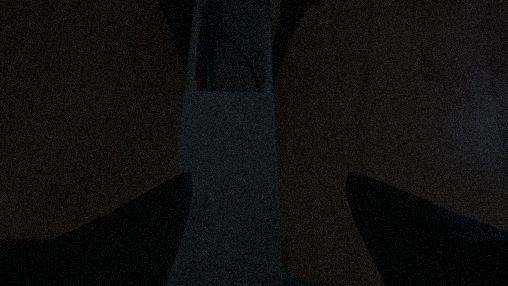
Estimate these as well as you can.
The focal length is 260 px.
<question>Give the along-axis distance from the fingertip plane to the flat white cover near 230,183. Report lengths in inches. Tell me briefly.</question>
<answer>0.4 in in the pointing direction.</answer>
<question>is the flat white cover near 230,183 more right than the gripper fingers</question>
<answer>no</answer>
